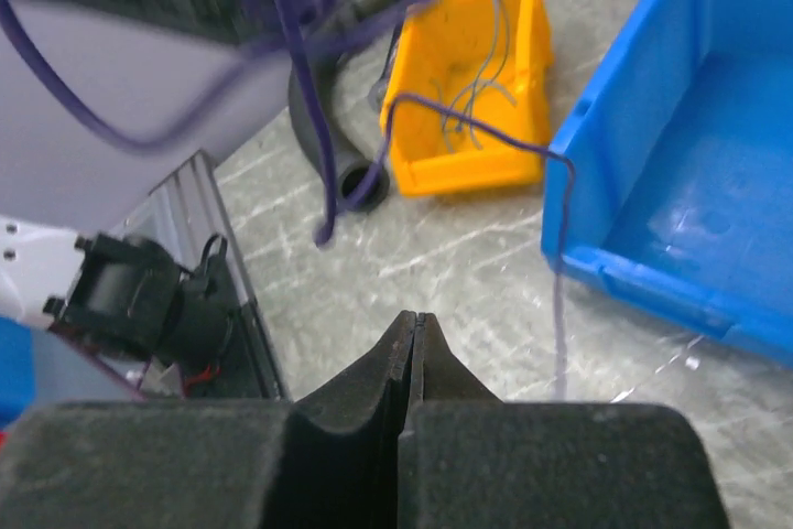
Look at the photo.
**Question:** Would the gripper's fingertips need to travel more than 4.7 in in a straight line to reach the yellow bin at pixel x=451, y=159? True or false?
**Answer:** True.

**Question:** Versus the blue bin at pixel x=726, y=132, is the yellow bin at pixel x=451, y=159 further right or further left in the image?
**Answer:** Left.

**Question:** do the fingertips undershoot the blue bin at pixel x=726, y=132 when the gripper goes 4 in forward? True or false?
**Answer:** True.

